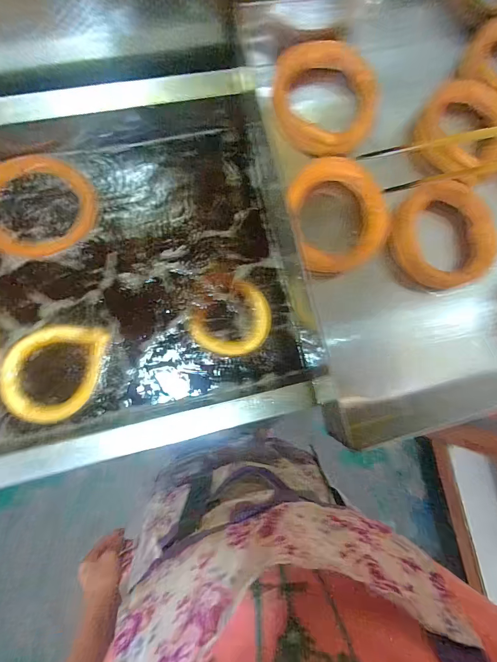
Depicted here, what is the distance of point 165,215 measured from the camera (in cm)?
62.8

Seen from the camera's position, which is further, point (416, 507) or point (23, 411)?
point (416, 507)

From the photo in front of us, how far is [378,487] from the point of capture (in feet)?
4.624

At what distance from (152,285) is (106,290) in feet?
0.260

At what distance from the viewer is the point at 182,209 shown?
633 millimetres

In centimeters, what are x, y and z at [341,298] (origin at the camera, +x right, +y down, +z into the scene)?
(16.4, -5.7, 60.3)

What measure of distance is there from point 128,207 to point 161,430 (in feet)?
1.307

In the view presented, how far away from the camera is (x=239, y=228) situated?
2.076 feet

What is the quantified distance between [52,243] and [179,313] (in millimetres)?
251

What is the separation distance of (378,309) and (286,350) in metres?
0.178

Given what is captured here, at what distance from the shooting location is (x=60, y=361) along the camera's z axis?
581 millimetres

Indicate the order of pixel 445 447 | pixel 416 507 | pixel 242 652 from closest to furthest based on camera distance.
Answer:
1. pixel 242 652
2. pixel 445 447
3. pixel 416 507

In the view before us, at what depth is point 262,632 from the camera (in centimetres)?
20.4

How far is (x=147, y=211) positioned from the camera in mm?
626

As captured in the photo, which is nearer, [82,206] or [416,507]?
[82,206]

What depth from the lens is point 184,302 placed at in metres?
0.613

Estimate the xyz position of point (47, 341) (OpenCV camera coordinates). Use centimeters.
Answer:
(-34.2, 1.7, 58.2)

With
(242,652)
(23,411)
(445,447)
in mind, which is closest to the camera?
(242,652)

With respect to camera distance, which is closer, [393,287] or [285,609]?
[285,609]

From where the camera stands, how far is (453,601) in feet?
0.683

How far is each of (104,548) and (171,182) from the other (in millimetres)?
632

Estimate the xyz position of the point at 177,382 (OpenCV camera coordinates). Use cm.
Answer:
(-12.3, 8.9, 59.5)

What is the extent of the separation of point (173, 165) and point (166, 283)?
0.751ft
